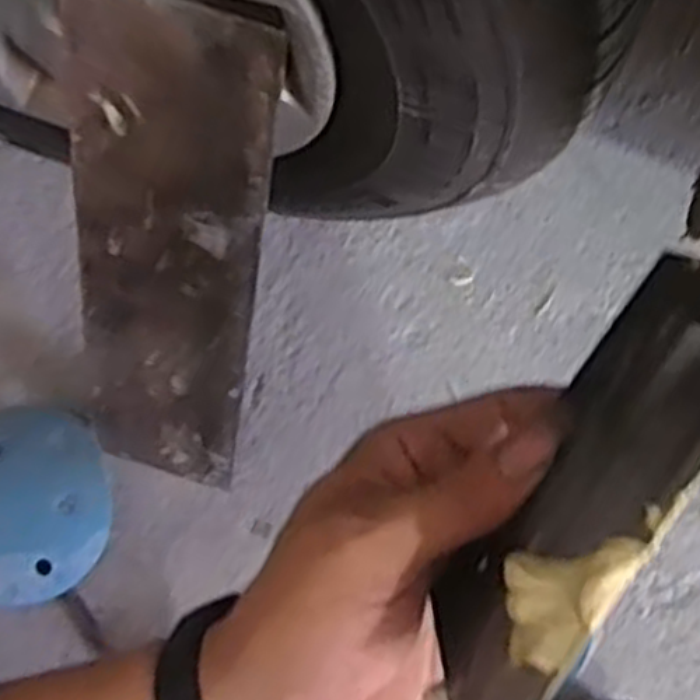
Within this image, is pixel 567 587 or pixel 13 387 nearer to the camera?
pixel 567 587

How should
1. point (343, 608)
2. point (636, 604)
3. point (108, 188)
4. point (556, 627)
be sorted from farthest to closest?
point (636, 604)
point (108, 188)
point (343, 608)
point (556, 627)

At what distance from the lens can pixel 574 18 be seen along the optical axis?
0.994ft

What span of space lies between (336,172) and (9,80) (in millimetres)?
195

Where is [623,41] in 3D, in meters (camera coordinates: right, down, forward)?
(0.089, -0.100, 0.336)

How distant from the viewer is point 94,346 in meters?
0.57

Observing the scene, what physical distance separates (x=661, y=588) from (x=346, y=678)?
1.255 feet

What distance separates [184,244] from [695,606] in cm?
36.8

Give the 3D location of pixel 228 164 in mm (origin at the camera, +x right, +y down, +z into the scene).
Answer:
(-50, -77, 443)

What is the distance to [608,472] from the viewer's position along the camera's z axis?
273mm

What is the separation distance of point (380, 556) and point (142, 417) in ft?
1.11

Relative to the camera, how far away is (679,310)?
0.948 ft

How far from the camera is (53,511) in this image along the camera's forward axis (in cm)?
62.1

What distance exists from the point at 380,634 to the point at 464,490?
0.04 m

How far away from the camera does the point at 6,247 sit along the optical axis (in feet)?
2.21

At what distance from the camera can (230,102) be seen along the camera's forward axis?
420mm

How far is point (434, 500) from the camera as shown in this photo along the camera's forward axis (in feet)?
0.97

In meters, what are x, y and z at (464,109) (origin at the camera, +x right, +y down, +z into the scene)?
(0.039, -0.082, 0.357)

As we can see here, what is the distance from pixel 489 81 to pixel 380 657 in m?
0.18

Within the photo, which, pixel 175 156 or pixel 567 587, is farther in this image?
pixel 175 156

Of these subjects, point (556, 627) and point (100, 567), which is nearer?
point (556, 627)

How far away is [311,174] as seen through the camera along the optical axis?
1.593 ft

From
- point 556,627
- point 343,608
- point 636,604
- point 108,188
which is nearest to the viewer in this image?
point 556,627
